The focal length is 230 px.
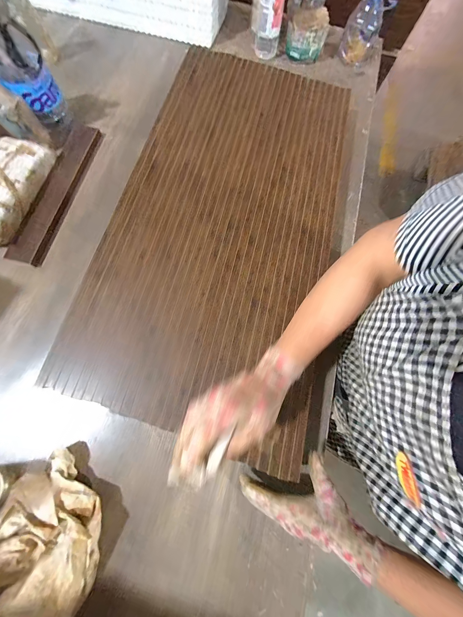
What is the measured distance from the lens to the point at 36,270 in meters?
0.473

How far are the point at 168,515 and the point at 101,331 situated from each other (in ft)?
1.044

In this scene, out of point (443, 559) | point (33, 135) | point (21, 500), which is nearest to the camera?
point (443, 559)

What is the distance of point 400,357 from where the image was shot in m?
0.209

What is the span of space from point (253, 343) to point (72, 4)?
1138 millimetres

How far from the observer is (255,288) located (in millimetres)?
410

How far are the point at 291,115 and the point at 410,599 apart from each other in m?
0.841

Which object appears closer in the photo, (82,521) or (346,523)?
(346,523)

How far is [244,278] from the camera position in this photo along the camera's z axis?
41.3 cm

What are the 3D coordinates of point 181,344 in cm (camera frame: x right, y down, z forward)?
(-8.3, 6.0, 38.5)

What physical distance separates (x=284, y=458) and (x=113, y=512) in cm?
31.4

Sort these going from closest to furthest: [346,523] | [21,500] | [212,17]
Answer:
[346,523] → [21,500] → [212,17]

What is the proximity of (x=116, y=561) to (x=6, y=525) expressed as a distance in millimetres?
171

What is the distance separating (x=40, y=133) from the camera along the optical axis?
53.0 cm

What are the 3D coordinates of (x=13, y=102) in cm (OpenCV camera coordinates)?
(-43.6, -41.2, 47.3)

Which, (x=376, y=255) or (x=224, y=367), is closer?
(x=376, y=255)

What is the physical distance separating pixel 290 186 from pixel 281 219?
0.082 metres

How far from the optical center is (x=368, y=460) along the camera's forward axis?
280mm

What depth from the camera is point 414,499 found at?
0.672ft

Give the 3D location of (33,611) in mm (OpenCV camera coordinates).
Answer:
(-257, 395, 300)

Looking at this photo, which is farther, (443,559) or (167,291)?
(167,291)

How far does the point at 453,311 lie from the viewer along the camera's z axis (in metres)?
0.166

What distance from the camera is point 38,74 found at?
0.498 metres
